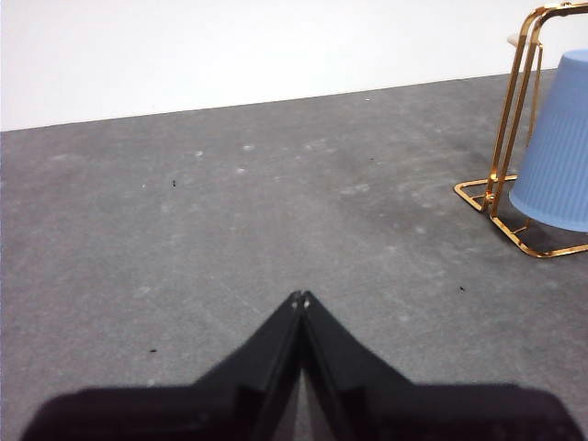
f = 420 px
### please estimate depth for the cup at (559, 147)
Options: 280 mm | 140 mm | 198 mm | 99 mm
280 mm

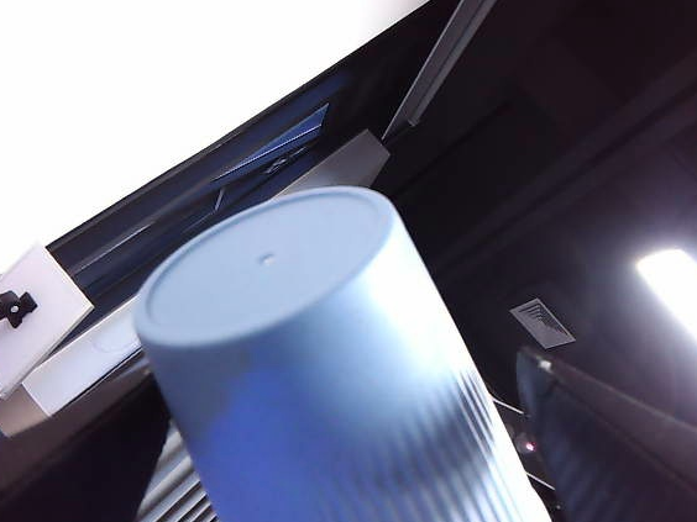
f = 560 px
### please estimate depth for the ribbed blue cup at (315, 379)
Options: 171 mm | 93 mm | 50 mm | 316 mm
93 mm

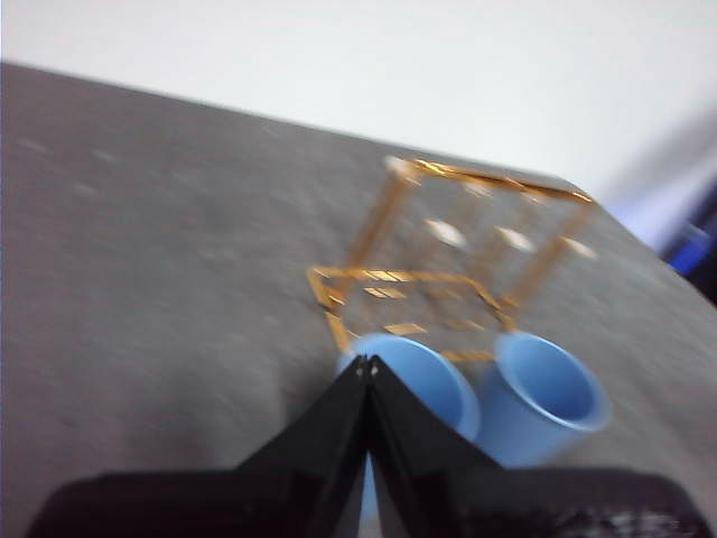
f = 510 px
### please estimate depth for the rack at (448, 268)
Options: 645 mm | 1237 mm | 337 mm | 176 mm
645 mm

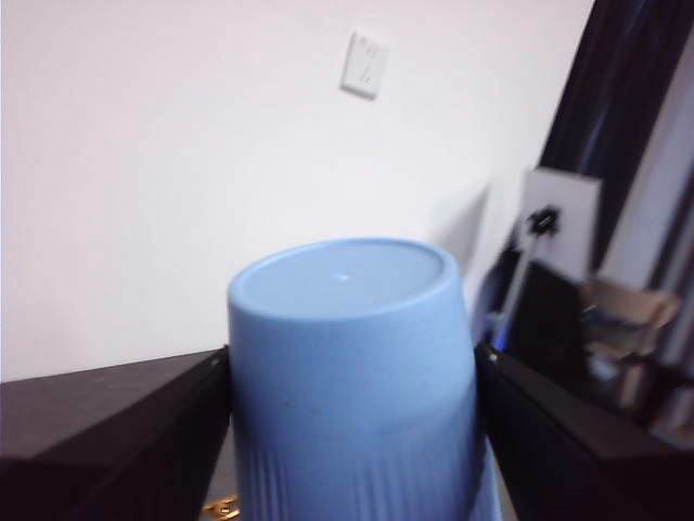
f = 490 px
### please estimate depth for the light blue cup at (347, 315)
Options: 168 mm | 97 mm
97 mm

